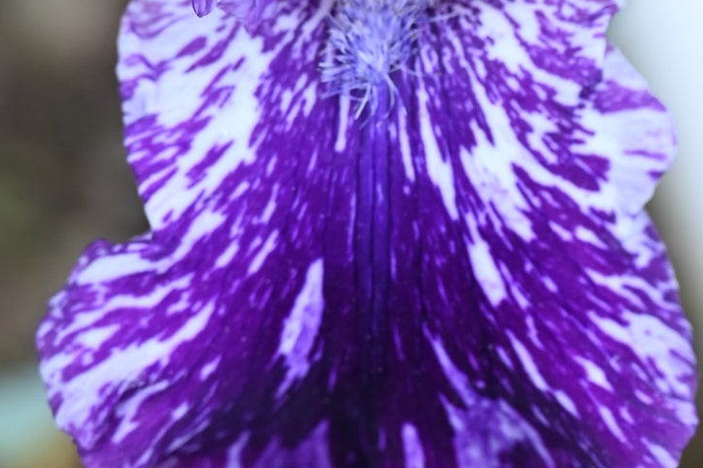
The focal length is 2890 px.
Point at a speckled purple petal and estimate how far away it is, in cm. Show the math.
Position in the image: (385, 263)
Edge pixels: (85, 456), (647, 101)
Size in the image = sqrt((647 - 85)**2 + (456 - 101)**2) = 665 px
Actual size ~ 6.7 cm
Distance from the camera = focal length * actual size / size in the image = 2890 * 6.7 / 665 = 29.1 cm
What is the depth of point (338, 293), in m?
0.289
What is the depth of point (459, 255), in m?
0.288
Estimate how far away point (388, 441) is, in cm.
28.8
